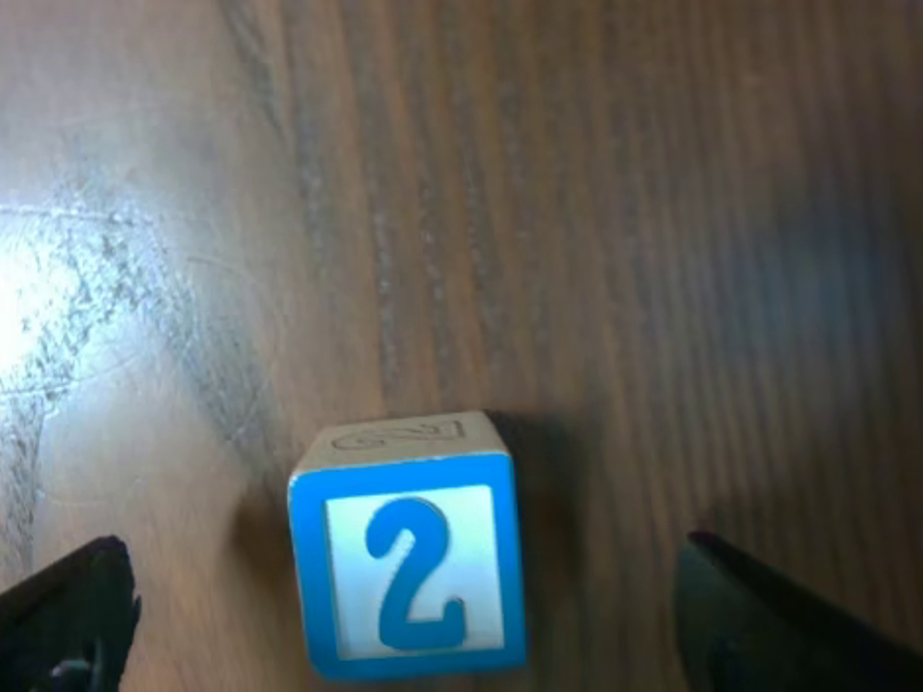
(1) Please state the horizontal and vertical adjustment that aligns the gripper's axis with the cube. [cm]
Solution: right: 0.1, up: 1.9
